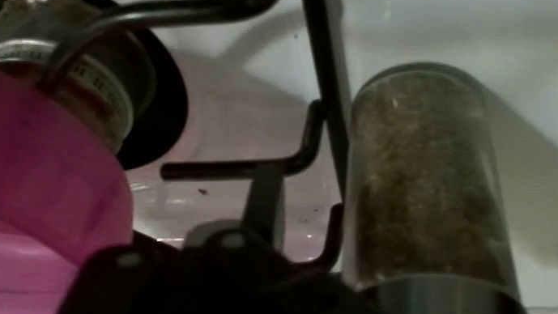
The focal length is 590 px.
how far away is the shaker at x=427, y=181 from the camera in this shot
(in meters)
0.15
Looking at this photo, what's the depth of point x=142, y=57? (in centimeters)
23
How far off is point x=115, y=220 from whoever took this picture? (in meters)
0.17
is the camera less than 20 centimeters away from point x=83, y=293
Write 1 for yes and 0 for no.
1
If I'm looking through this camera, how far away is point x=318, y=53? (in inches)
7
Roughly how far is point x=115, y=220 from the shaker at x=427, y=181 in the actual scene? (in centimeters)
8
